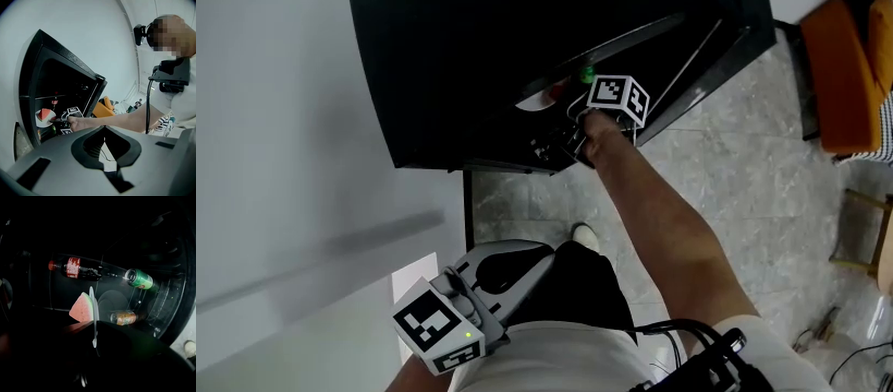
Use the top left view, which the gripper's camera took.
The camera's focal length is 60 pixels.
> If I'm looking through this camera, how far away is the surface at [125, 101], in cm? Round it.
About 336 centimeters
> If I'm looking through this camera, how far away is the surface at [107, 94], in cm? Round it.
About 181 centimeters
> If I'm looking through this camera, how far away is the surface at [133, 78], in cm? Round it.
About 265 centimeters
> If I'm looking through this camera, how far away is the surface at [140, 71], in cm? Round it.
About 263 centimeters
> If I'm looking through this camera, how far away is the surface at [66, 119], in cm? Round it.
About 26 centimeters
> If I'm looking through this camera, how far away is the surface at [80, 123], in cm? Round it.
About 25 centimeters
